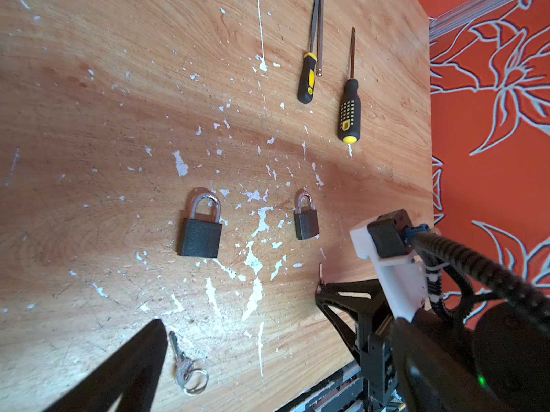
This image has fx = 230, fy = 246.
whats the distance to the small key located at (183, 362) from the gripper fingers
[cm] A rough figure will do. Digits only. 14
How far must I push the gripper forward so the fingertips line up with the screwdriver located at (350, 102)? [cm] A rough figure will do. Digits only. 29
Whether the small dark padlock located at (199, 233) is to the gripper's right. No
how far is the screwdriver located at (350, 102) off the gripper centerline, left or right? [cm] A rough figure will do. 11 right
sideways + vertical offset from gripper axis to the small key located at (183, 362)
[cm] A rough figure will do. 7 left and 11 down
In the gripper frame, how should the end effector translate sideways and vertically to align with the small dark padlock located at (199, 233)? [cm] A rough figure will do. 6 left and 2 down
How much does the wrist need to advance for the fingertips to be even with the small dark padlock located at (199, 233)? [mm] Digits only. 97
